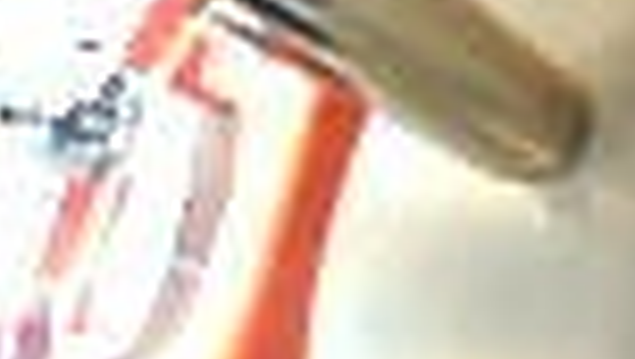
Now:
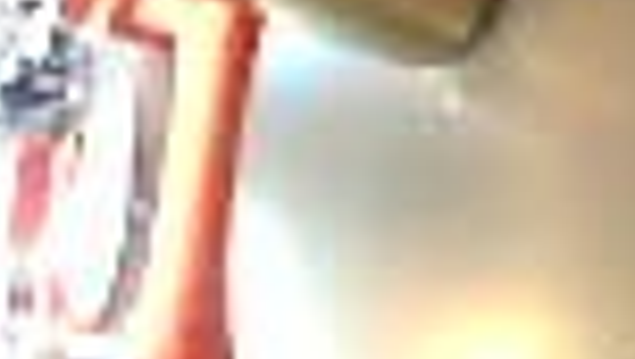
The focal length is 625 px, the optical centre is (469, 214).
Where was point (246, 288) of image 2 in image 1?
[324, 356]
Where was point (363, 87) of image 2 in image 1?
[451, 194]
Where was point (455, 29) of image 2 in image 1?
[538, 157]
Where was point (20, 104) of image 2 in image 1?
[65, 138]
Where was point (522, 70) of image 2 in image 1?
[590, 201]
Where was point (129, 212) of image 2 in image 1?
[173, 263]
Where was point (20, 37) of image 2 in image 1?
[75, 75]
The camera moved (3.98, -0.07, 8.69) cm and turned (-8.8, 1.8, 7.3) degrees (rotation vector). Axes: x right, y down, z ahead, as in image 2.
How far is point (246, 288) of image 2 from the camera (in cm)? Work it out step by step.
In image 1: (324, 356)
Lens distortion: too large to triangulate
Depth ≈ 51.6 cm
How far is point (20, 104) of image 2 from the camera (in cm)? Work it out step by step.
In image 1: (65, 138)
Lens distortion: too large to triangulate
Depth ≈ 441.0 cm
